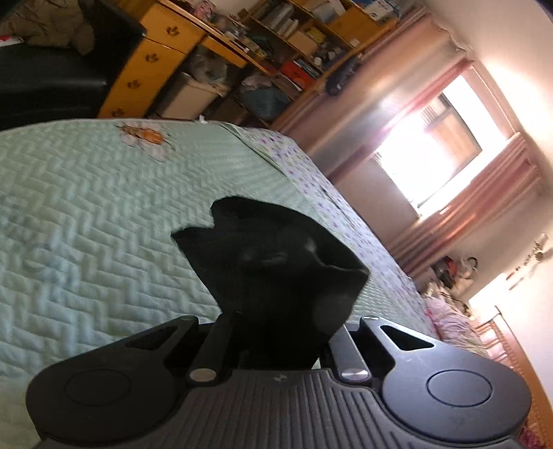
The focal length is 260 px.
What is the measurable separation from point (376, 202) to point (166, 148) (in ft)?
7.641

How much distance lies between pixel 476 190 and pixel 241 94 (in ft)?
8.014

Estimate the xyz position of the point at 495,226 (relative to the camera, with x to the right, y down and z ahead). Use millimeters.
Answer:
(2391, -123, 2125)

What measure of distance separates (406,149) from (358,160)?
2.366 ft

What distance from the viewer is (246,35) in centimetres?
160.9

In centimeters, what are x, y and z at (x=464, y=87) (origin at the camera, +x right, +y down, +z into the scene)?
(197.0, -160.7, 187.6)

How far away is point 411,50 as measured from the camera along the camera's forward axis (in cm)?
170.7

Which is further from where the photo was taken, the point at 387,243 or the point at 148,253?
the point at 387,243

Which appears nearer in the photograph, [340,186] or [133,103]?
[133,103]

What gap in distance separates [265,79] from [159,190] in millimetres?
1979

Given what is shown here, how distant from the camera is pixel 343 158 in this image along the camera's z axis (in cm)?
225.4

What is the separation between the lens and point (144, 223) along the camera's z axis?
27.5cm

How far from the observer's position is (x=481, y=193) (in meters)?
2.041

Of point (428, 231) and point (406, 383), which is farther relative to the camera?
point (428, 231)

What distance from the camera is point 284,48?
1.751m

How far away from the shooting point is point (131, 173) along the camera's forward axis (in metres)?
0.301

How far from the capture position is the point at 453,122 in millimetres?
2431
